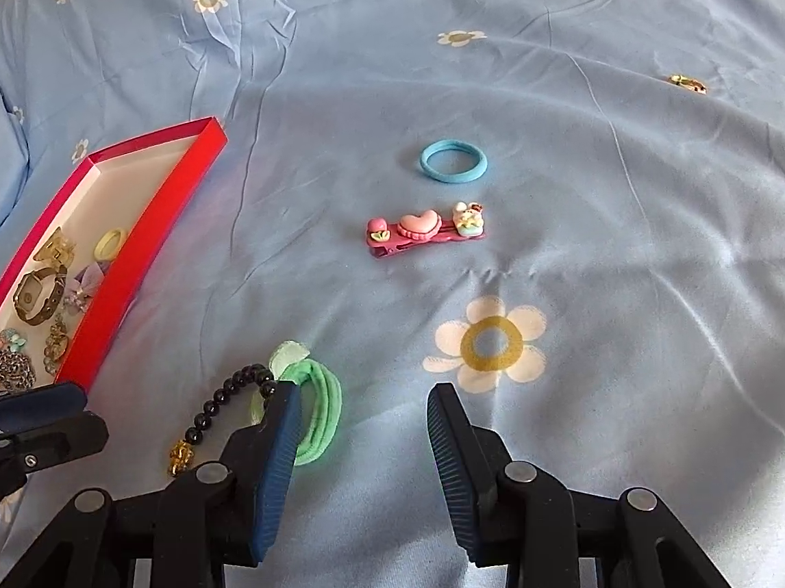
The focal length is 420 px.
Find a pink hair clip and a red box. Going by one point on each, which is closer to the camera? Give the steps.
Pink hair clip: pixel (387, 239), depth ≈ 20.5 cm
Red box: pixel (136, 186), depth ≈ 35.6 cm
Comparison: 20.5 < 35.6
Closer: pink hair clip
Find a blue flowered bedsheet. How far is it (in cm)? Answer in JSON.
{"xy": [673, 310], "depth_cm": 13.5}
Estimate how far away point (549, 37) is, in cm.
29.2
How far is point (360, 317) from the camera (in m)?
0.190
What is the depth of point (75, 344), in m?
0.212
